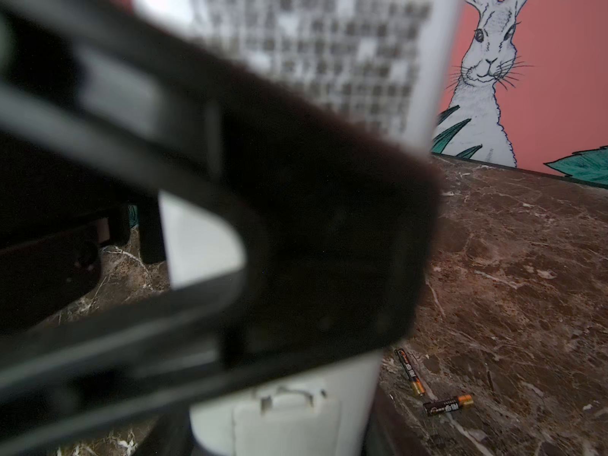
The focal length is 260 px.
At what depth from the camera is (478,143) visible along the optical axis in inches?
19.46

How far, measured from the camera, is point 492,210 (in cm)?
40.3

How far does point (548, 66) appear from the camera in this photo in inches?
15.41

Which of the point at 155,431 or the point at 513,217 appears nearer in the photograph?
the point at 155,431

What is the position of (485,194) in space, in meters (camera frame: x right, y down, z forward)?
(0.274, -0.047, 0.426)

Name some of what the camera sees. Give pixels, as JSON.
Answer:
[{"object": "battery cover", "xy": [286, 422]}]

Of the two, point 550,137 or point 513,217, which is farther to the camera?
point 550,137

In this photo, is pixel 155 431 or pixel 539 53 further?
pixel 539 53

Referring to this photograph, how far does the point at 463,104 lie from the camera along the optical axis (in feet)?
1.556

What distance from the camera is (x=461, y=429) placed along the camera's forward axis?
0.804ft

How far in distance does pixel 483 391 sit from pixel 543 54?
1.357 ft

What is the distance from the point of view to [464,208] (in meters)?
0.415

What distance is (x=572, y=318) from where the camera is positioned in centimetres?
29.4

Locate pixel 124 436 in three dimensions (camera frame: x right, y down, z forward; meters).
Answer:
(-0.044, 0.048, 0.057)

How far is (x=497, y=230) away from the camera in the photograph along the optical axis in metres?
0.379

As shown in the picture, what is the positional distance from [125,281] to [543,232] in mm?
653

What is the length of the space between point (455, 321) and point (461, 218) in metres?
0.158
